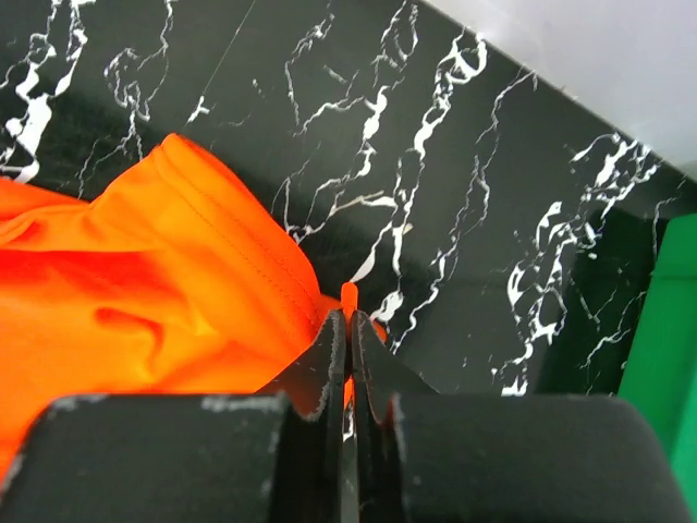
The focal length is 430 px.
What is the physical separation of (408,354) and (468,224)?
0.09m

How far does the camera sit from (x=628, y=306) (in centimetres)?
30.6

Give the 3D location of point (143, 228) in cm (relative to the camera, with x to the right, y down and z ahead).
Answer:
(-11.0, -2.0, 22.3)

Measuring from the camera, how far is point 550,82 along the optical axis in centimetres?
29.0

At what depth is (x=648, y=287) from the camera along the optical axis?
12.17 inches

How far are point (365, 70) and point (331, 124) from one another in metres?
0.04

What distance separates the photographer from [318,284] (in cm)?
25.6

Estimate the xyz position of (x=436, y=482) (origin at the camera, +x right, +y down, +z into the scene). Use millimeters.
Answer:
(6, 15, 30)

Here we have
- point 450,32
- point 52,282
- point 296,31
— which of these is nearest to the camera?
point 52,282

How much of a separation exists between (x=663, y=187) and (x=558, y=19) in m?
0.16

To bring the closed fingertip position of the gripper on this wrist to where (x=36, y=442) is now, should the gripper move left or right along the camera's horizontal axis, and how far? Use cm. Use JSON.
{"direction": "left", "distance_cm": 2.2}

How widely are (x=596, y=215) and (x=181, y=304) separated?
279 mm

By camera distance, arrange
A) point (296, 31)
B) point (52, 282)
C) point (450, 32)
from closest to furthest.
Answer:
point (52, 282) < point (296, 31) < point (450, 32)

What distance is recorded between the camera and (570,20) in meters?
0.24

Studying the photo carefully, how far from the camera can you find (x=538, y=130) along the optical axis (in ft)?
0.94

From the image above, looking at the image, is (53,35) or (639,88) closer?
(53,35)

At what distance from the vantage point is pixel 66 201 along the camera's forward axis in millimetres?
222

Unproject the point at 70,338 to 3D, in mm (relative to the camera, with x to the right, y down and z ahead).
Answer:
(-152, 39, 227)

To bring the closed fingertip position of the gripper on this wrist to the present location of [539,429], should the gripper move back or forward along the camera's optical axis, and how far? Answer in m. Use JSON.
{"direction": "back", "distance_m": 0.117}

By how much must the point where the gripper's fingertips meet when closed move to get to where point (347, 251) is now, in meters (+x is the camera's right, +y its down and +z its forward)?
(-0.001, -0.028, 0.110)

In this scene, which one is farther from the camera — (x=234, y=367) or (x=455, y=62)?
(x=455, y=62)

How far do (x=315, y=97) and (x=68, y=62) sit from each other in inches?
5.24

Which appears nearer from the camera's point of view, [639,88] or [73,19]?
[73,19]

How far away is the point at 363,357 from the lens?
0.10 m

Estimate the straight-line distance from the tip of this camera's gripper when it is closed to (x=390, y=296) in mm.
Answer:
119

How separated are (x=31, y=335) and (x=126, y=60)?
157mm

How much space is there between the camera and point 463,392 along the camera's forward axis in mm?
277
